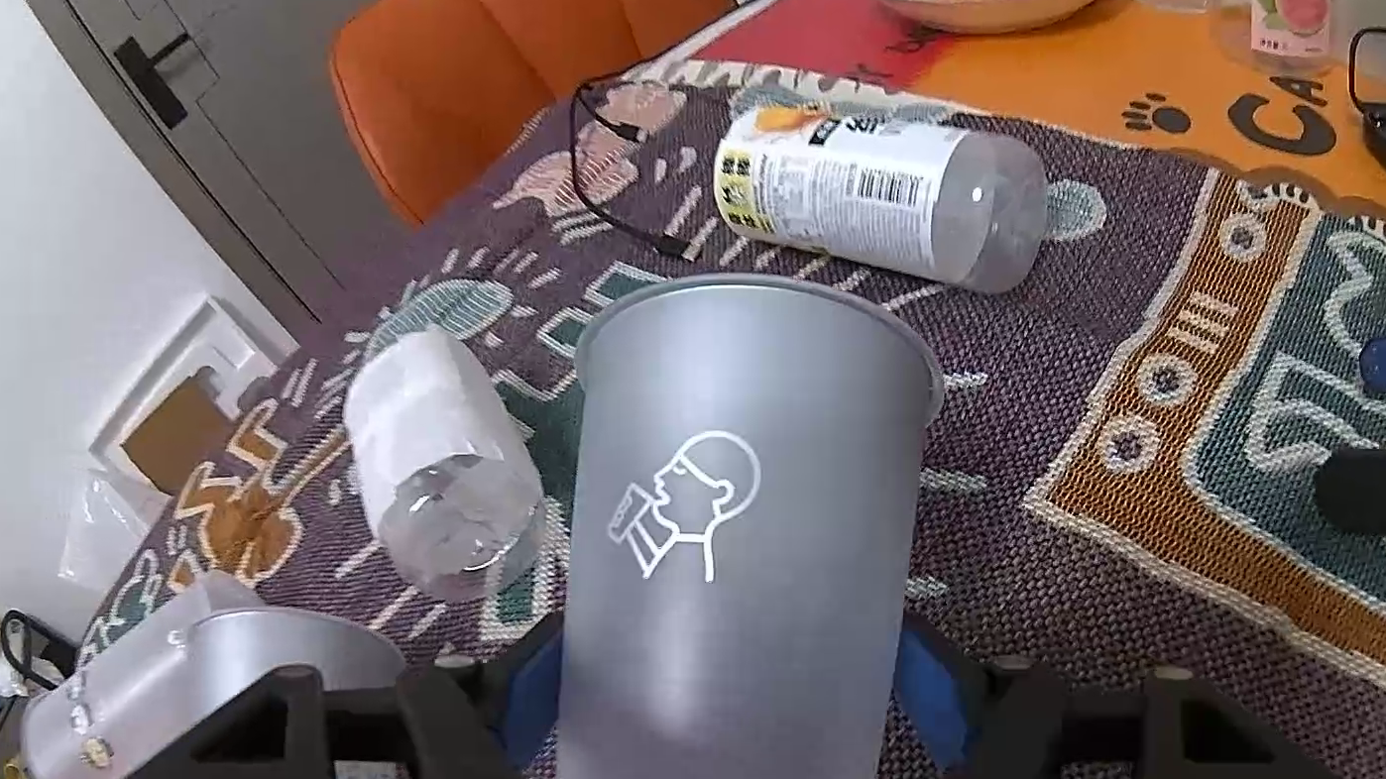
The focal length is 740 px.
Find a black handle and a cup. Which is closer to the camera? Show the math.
Black handle: pixel (163, 92), depth ≈ 102.5 cm
Cup: pixel (757, 414), depth ≈ 11.6 cm
Comparison: 11.6 < 102.5
Closer: cup
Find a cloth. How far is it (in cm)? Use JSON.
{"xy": [1138, 419], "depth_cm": 22.0}
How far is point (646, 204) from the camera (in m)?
0.400
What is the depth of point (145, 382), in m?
1.228
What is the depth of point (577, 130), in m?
0.487
